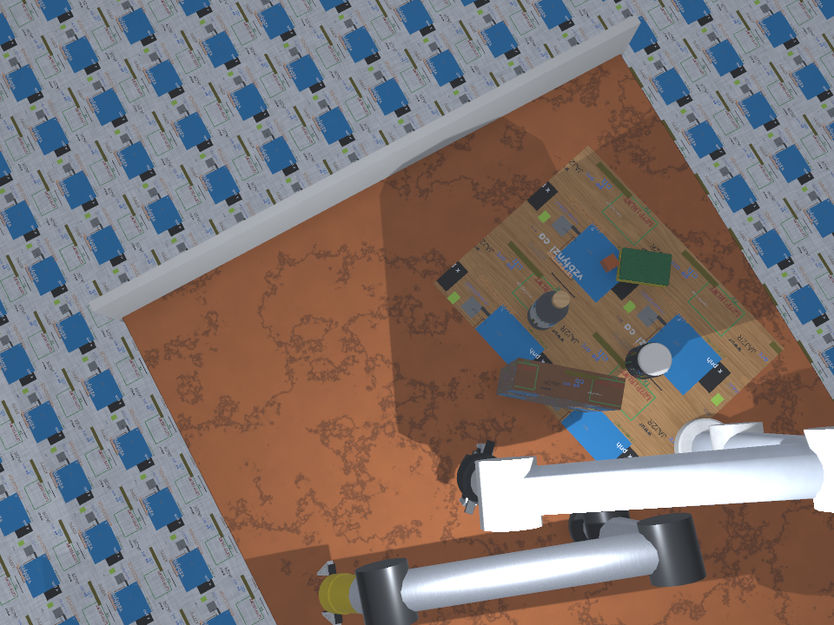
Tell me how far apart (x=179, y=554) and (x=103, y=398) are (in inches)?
20.35

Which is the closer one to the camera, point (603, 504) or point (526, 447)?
point (603, 504)

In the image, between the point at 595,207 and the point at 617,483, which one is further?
the point at 595,207

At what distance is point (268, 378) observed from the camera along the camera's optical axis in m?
1.66

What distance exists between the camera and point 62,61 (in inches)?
102.11

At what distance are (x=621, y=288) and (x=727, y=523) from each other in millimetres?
513

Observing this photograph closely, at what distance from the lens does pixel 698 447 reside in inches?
61.63

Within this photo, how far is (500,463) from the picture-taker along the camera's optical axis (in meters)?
1.15

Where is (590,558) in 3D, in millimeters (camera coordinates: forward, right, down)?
(1244, 266, 377)

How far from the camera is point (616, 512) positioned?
1.47 metres

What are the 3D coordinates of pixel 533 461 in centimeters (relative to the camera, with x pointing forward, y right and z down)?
(116.6, 16.8, 21.4)

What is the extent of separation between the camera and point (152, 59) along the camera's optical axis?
2594 mm

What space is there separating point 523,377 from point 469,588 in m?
0.35

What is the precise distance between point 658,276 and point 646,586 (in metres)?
0.62

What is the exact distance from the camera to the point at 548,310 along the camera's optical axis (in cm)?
150.6

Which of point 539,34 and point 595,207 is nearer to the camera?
point 595,207

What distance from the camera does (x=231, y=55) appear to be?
2.60 m
